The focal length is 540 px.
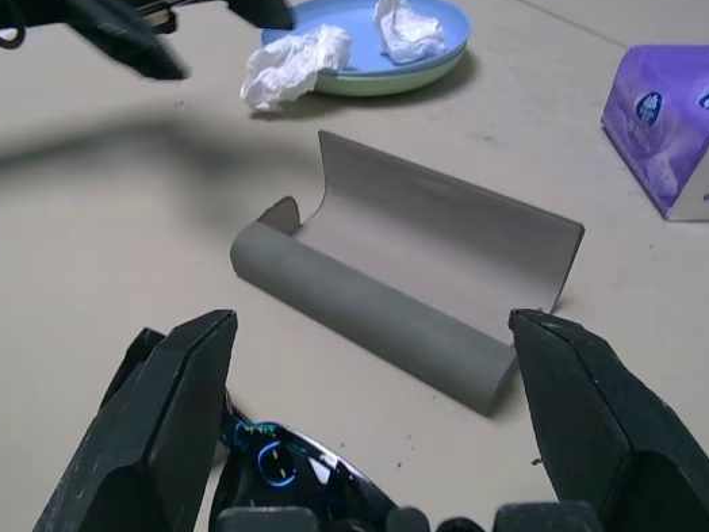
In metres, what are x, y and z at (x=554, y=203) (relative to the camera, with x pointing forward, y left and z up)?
(0.348, -0.127, 0.039)

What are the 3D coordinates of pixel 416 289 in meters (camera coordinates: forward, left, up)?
(0.287, -0.033, -0.012)

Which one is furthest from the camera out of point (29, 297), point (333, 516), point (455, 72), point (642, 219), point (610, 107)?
point (455, 72)

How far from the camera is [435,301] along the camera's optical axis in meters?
0.28

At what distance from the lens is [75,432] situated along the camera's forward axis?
0.700 feet

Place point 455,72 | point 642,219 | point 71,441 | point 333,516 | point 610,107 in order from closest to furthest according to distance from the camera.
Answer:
1. point 333,516
2. point 71,441
3. point 642,219
4. point 610,107
5. point 455,72

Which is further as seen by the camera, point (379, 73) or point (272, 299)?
point (379, 73)

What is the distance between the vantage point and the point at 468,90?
47.2 centimetres

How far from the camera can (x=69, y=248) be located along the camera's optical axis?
0.30 m

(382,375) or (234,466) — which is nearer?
(234,466)

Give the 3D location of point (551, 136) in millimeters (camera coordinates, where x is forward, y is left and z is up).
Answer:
(413, -148, 98)

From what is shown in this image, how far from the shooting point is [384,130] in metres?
0.42

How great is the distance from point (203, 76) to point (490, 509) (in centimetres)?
43.2

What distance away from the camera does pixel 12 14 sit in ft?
0.91

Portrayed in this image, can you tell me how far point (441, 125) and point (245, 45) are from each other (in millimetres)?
242

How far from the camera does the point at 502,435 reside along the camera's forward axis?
223mm

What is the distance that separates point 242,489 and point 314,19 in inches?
19.34

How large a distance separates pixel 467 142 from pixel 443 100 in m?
0.07

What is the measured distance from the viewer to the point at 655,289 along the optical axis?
0.29 m

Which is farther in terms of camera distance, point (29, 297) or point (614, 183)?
point (614, 183)

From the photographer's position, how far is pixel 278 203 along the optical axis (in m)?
0.30

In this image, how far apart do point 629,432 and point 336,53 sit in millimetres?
401

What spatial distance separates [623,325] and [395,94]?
0.917 ft
